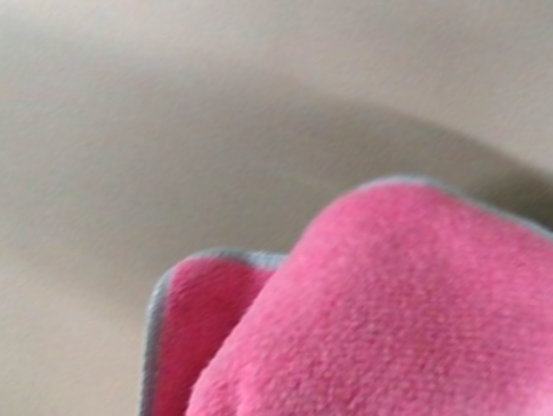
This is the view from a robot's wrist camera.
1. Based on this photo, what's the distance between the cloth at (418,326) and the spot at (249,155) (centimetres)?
13 centimeters.
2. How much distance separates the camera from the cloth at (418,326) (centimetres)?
14 centimeters.
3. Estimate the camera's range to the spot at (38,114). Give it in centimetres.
30 centimeters.
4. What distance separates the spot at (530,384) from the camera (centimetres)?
14 centimeters.
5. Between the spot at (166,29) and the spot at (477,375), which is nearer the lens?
The spot at (477,375).
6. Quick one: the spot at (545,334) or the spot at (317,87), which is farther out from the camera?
The spot at (317,87).
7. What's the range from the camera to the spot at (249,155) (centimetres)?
26 centimeters.
